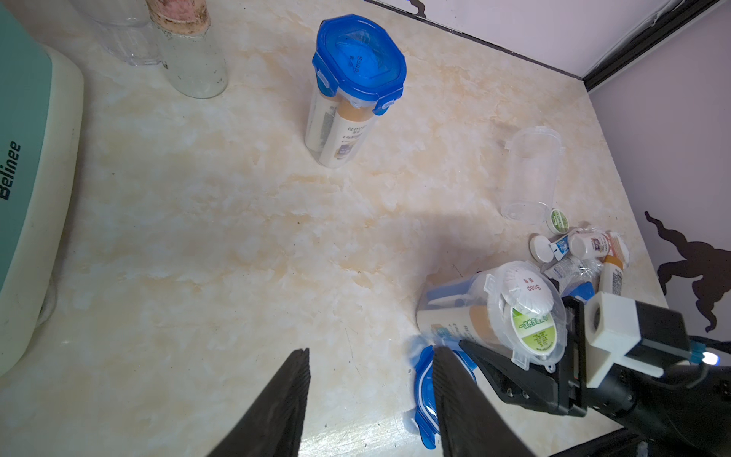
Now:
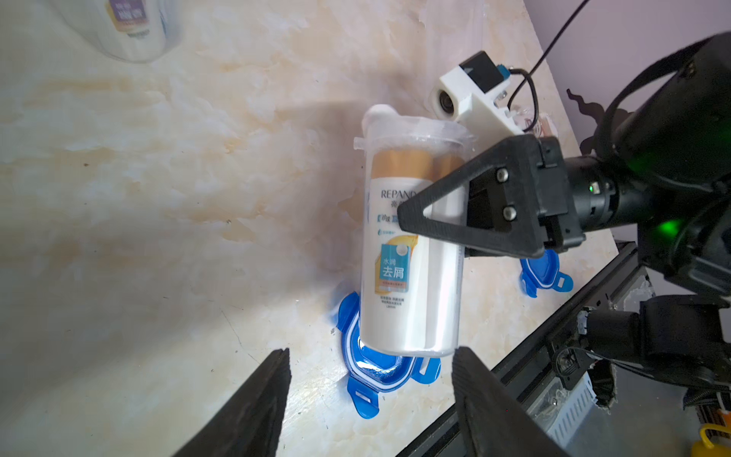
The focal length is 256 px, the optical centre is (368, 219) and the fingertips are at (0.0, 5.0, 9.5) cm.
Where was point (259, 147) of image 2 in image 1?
[383, 227]
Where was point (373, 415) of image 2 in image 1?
[431, 448]
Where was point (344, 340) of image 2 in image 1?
[417, 381]
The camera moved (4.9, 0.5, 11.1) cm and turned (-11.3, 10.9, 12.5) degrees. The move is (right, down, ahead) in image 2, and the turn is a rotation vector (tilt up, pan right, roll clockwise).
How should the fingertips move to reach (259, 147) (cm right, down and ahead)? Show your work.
Match in image 1: (383, 227)
Lens distortion: small
Corrected for the turn = (383, 227) rotated by (11.3, -10.9, -12.5) degrees = (330, 178)
Parallax in x = 330 - 259 = 71 px
Pixels from centre = 330 - 368 = -38 px
Depth = (focal length * move right - pixels from centre * move ahead) / parallax = (256 * 4.9 - (-38) * 11.1) / 71 = (1254.4 - (-421.8)) / 71 = 1676.2 / 71 = 23.6 cm
Right of the camera ≈ -10.0 cm
Down from the camera ≈ -6.2 cm
From the fingertips = (right, down, depth) - fingertips = (-10.0, -6.2, 23.6) - (0.0, 5.0, 9.5) = (-10.0, -11.2, 14.1) cm
Is that point where the fingertips would close? no
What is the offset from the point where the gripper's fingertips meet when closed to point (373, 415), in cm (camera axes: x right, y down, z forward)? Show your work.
Match in image 1: (431, 448)
Lens distortion: small
Corrected for the turn = (431, 448) rotated by (11.3, -10.9, -12.5) degrees = (411, 353)
Parallax in y = 353 - 415 = -62 px
Pixels from centre = 353 - 219 = 134 px
Depth = (focal length * move down - pixels from centre * move ahead) / parallax = (256 * 0.5 - 134 * 11.1) / (-62) = (128 - 1487.4) / (-62) = -1359.4 / (-62) = 21.9 cm
Right of the camera ≈ 0.4 cm
Down from the camera ≈ 15.8 cm
From the fingertips = (right, down, depth) - fingertips = (0.4, 15.8, 21.9) - (0.0, 5.0, 9.5) = (0.4, 10.8, 12.4) cm
Is that point where the fingertips would close? no
